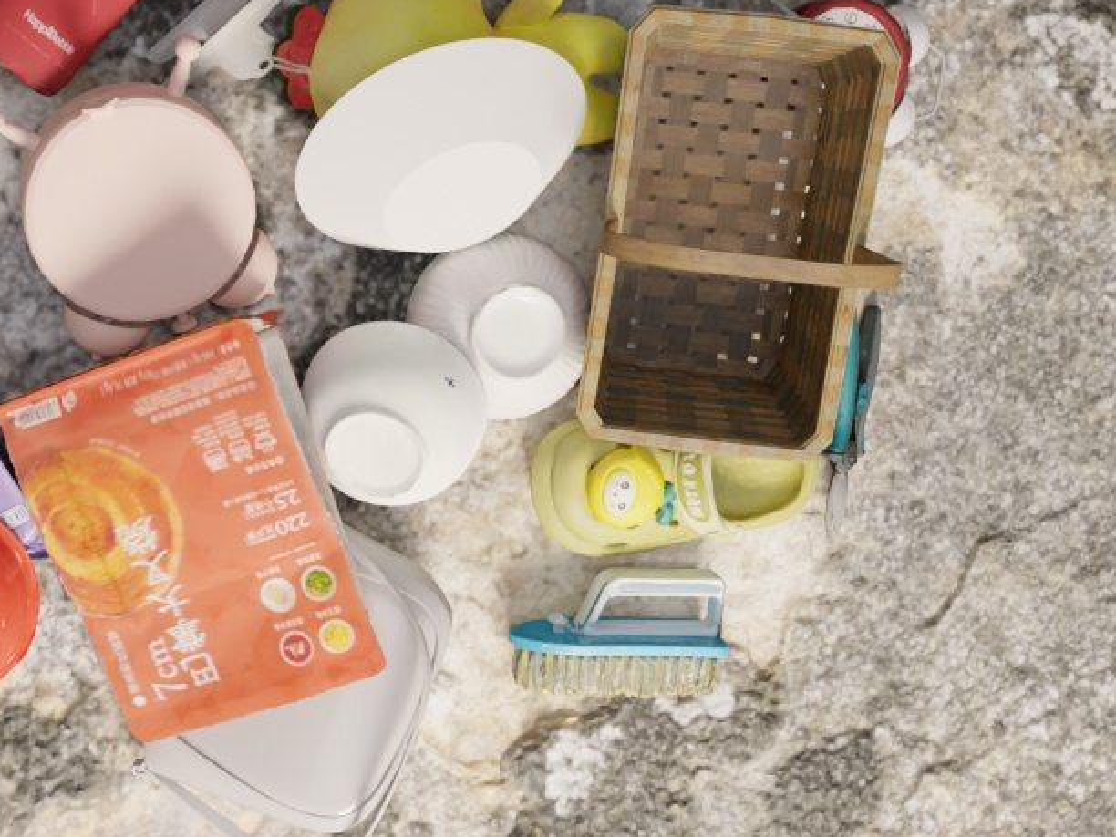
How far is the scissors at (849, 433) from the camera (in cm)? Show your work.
Edges: (881, 308), (826, 533)
Actual span across the line of sight ≈ 14.9 cm
Span in pixels = sqrt((881 - 826)^2 + (533 - 308)^2) = 232 px
Focal length ≈ 1670 px
Distance = focal length * actual span / span in pixels = 1670 * 14.9 / 232 = 107.3 cm
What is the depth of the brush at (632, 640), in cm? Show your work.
Edges: (509, 632), (721, 632)
Actual span across the line of sight ≈ 13.4 cm
Span in pixels = 721 - 509 = 212 px
Distance = focal length * actual span / span in pixels = 1670 * 13.4 / 212 = 105.6 cm
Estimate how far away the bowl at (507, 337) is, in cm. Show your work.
Edges: (438, 256), (559, 401)
Actual span across the line of sight ≈ 11.4 cm
Span in pixels = sqrt((559 - 438)^2 + (401 - 256)^2) = 189 px
Distance = focal length * actual span / span in pixels = 1670 * 11.4 / 189 = 100.7 cm
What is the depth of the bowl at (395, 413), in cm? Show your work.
Edges: (304, 401), (486, 402)
Actual span across the line of sight ≈ 10.7 cm
Span in pixels = sqrt((486 - 304)^2 + (402 - 401)^2) = 182 px
Distance = focal length * actual span / span in pixels = 1670 * 10.7 / 182 = 98.2 cm
